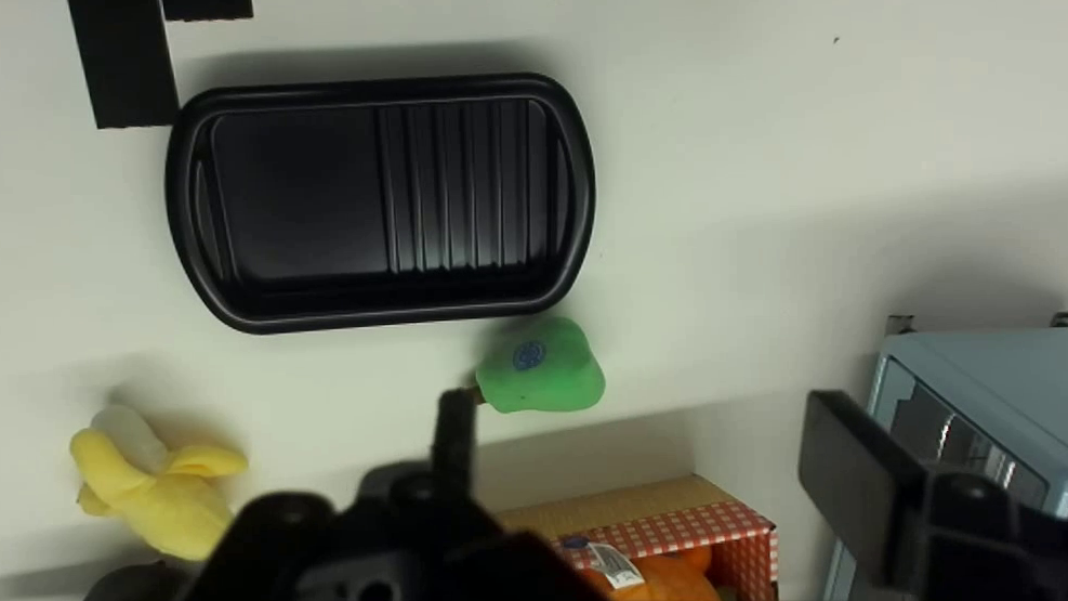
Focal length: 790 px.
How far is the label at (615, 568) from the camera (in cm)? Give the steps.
Actual size ≈ 3.7 cm
Opposite edges: (590, 543), (632, 585)
Size in pixels = √((632 - 590)² + (585 - 543)²) = 59 px
Distance from the camera = focal length · actual size / size in pixels = 790 · 3.7 / 59 = 49.5 cm
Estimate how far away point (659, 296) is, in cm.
55.9
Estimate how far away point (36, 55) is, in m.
0.450
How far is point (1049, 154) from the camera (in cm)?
54.6
